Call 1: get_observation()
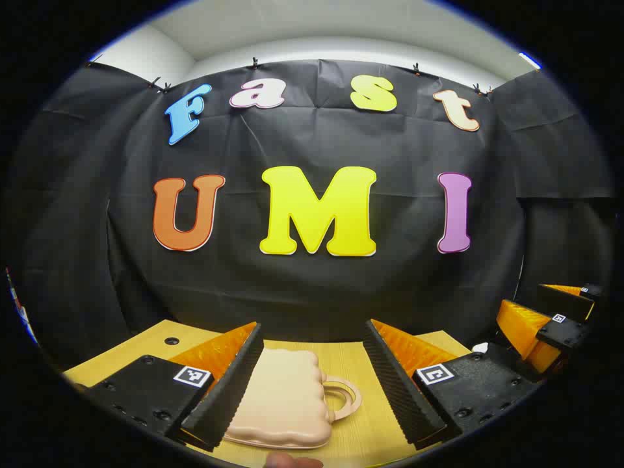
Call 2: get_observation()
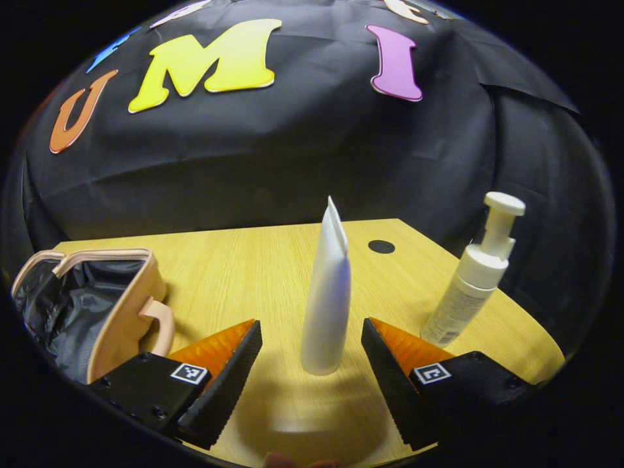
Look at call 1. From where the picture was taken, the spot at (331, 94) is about 0.57 meters away.
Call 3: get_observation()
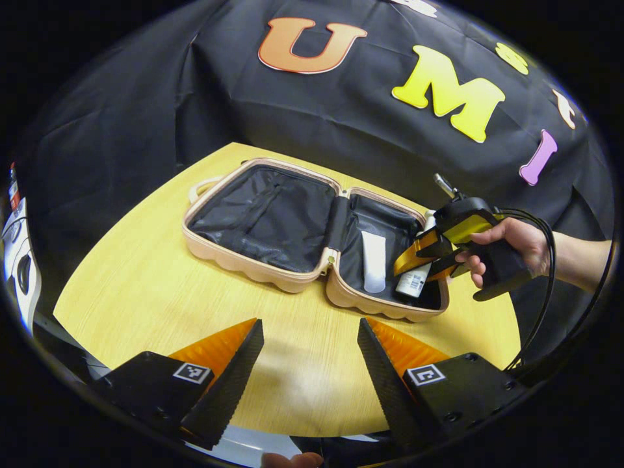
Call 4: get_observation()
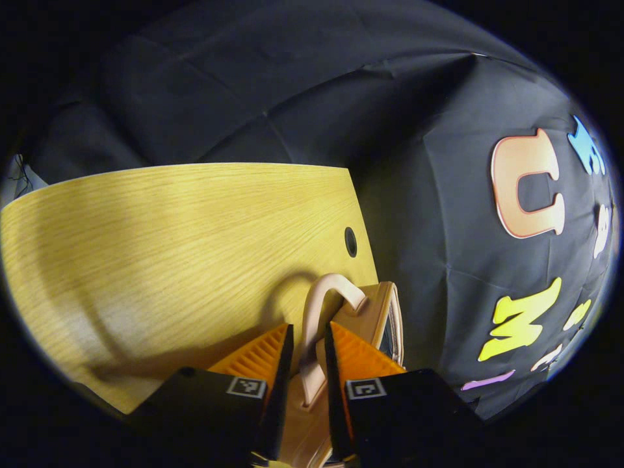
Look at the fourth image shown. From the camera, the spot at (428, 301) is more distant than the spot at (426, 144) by 0.11 meters.
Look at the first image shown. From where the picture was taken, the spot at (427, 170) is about 0.56 meters away.
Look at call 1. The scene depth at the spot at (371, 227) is 0.56 meters.
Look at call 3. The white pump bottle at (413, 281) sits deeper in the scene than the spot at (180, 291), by 0.07 meters.
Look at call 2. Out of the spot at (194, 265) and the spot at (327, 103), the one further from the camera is the spot at (327, 103).
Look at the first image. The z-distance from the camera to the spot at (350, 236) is 0.56 meters.
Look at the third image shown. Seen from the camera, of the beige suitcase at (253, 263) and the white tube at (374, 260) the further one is the white tube.
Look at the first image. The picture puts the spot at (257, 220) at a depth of 0.57 meters.
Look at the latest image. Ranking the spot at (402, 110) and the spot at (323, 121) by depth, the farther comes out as the spot at (323, 121).
